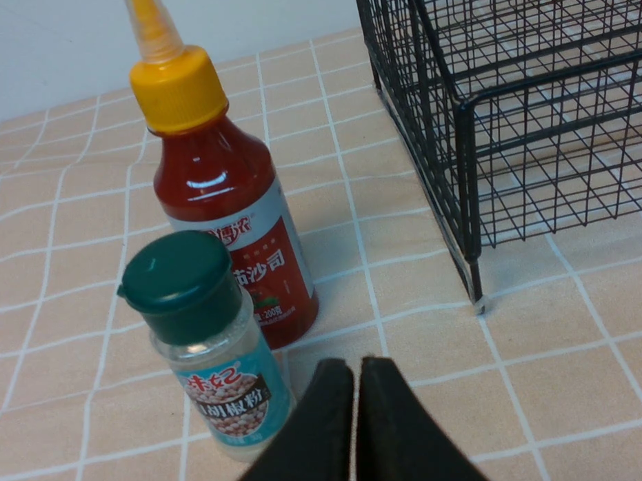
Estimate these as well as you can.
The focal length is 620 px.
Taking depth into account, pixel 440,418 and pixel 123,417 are 145 mm apart.
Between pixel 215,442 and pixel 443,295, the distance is 125 mm.
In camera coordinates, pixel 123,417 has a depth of 290 mm.
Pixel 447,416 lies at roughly 253 mm from the camera.
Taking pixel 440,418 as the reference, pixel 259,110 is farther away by 222 mm.
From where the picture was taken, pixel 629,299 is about 275 mm away.
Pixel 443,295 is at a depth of 301 mm.
